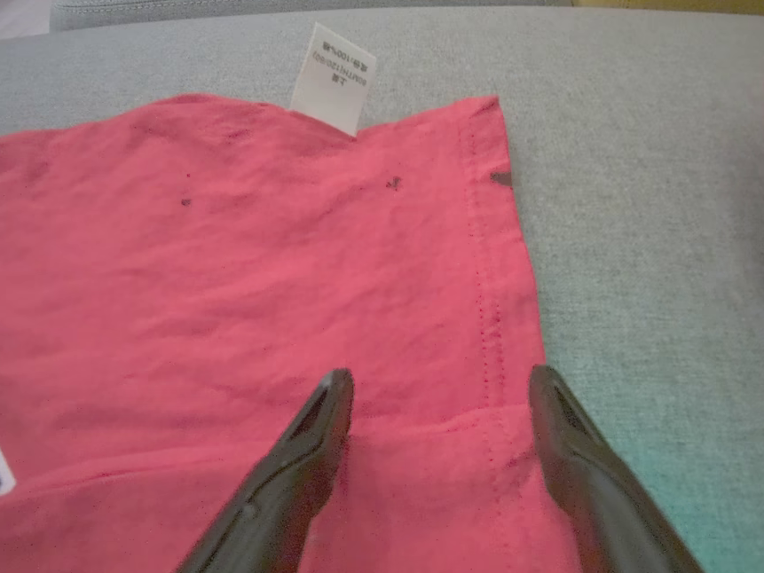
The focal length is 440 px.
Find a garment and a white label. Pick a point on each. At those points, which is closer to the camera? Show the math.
Garment: at (134, 265), depth: about 13.8 cm
White label: at (339, 66), depth: about 16.6 cm
Compare the depths: 13.8 < 16.6
Closer to the camera: garment
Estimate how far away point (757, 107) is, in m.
0.204
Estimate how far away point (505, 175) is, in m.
0.158
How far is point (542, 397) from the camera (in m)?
0.093
